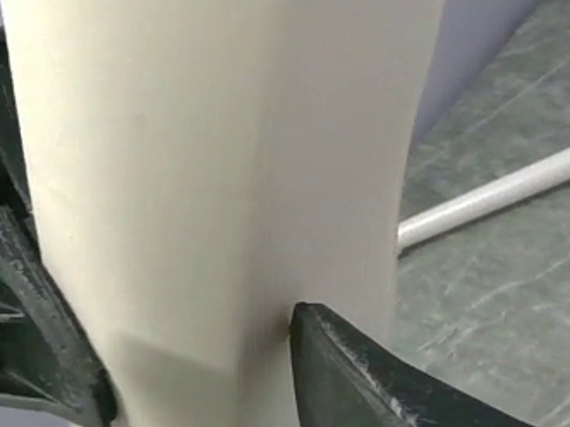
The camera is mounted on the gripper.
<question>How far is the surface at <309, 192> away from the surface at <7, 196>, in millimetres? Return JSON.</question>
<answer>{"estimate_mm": 93}</answer>
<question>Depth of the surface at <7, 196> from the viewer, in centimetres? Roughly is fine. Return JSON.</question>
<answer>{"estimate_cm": 19}</answer>
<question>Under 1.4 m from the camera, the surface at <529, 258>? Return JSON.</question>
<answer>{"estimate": true}</answer>
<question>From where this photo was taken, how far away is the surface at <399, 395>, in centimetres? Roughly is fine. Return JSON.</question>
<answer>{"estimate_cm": 10}</answer>
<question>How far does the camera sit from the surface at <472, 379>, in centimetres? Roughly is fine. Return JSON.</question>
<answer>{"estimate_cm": 63}</answer>
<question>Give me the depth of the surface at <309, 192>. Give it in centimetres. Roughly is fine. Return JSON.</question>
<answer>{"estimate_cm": 13}</answer>
